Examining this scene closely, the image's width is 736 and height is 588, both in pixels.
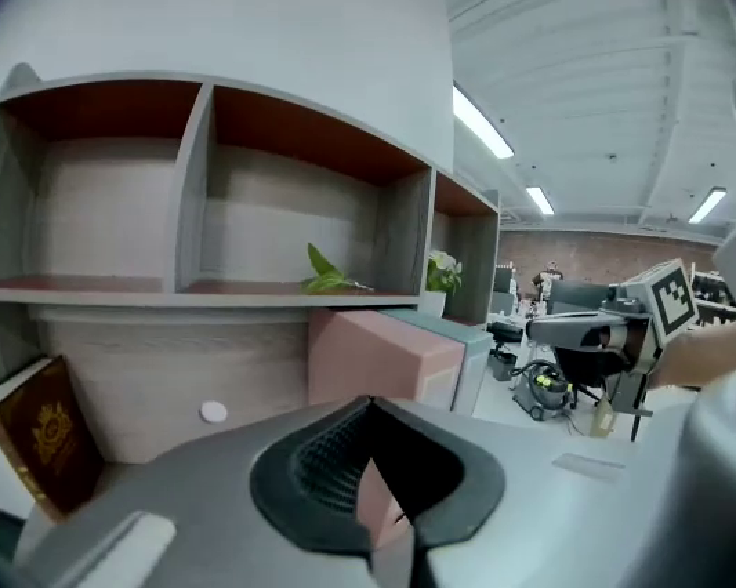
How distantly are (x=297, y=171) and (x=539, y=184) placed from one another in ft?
12.815

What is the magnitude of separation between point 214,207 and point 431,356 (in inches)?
13.09

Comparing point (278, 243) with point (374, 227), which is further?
point (374, 227)

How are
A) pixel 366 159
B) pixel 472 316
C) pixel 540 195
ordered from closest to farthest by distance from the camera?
1. pixel 366 159
2. pixel 472 316
3. pixel 540 195

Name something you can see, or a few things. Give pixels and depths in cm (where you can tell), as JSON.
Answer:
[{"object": "teal box", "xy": [472, 344], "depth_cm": 18.1}, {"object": "brown book", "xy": [46, 434]}, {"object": "pink box", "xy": [387, 351], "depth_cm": 17.5}]

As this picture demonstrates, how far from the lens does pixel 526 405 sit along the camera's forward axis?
153.2 centimetres

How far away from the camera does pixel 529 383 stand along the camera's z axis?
150.4 centimetres

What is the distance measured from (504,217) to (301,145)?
4922mm

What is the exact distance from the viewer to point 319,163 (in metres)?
0.311

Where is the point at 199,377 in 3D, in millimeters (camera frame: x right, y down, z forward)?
(-267, 131, 263)

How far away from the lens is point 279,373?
0.340m

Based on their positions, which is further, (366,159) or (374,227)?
(374,227)

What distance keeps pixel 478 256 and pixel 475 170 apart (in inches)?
126.05

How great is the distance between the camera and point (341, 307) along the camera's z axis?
27.6 centimetres

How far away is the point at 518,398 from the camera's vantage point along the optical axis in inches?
64.95

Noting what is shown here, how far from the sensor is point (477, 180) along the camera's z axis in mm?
2998

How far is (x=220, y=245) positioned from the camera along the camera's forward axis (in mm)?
262

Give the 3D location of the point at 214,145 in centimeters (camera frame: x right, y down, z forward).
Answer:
(-20.7, -20.3, 21.0)
